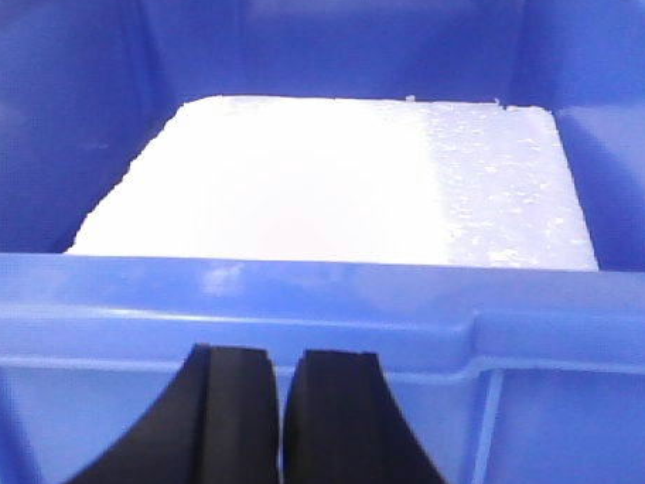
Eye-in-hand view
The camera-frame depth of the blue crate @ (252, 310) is 0.126 meters.
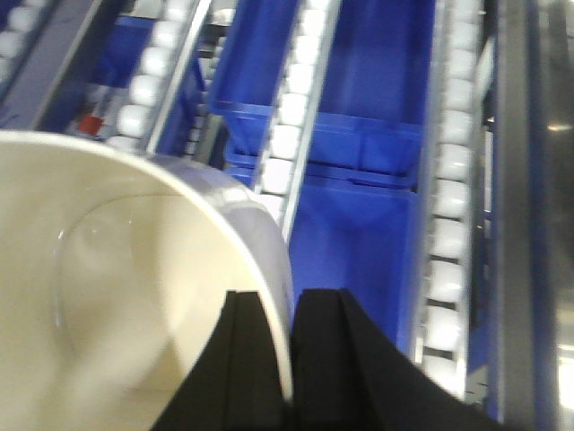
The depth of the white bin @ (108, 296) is 0.168 meters.
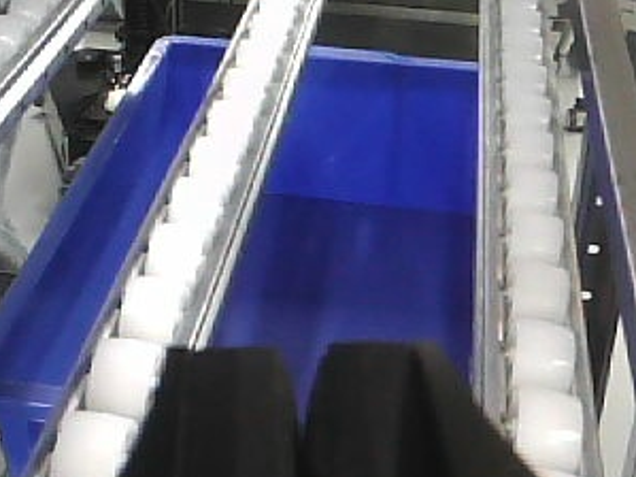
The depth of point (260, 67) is 0.564 meters.
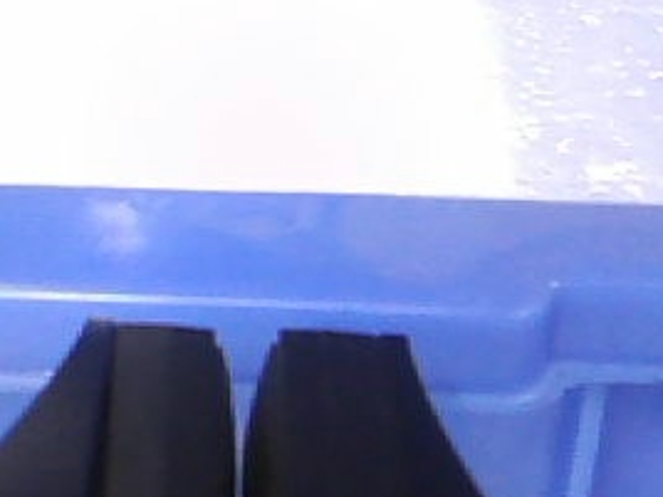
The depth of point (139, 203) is 0.135 meters.
